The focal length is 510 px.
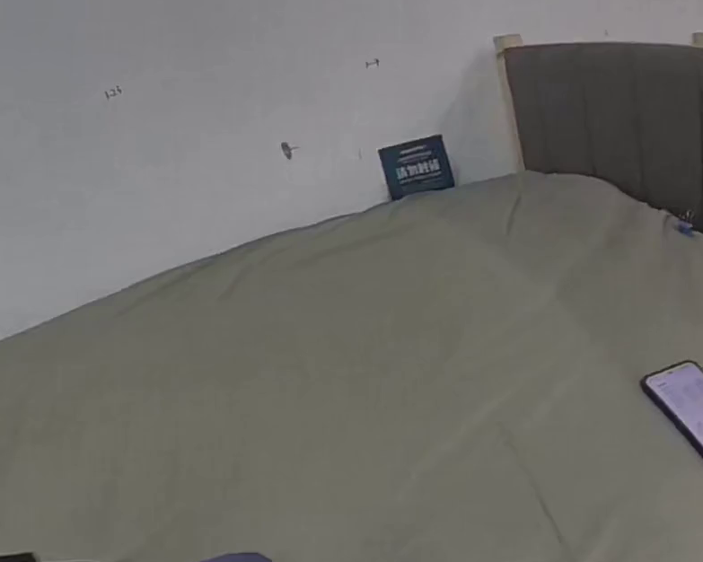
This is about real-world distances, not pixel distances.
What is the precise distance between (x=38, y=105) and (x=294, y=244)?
2.330 ft

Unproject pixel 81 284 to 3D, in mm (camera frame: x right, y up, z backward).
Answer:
(-693, 17, -1208)

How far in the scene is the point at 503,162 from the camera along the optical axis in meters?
1.391

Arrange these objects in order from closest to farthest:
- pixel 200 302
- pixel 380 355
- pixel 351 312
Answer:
pixel 380 355, pixel 351 312, pixel 200 302

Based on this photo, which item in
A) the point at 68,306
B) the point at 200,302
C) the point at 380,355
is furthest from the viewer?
the point at 68,306

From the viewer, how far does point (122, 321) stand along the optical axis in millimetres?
953

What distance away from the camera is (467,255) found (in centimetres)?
84.3

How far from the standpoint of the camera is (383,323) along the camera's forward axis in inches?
27.28

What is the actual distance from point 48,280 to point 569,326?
1.201m

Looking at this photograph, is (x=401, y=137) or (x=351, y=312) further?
(x=401, y=137)

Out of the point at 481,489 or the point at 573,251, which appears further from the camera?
the point at 573,251

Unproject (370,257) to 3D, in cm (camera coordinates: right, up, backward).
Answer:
(3.5, 4.4, -94.1)

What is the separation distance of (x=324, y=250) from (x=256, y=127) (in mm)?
398

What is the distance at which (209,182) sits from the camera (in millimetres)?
1225

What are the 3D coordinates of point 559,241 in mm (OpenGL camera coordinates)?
(333, 75, -798)

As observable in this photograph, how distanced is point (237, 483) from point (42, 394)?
48.6 centimetres

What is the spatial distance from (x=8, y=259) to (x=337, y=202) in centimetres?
87.2

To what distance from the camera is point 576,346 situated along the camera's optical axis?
561mm

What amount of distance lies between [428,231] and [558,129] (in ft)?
1.352

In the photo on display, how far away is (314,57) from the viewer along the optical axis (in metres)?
1.197

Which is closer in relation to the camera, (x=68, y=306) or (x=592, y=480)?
(x=592, y=480)

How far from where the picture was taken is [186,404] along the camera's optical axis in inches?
23.91

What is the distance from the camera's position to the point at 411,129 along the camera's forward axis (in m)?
1.308
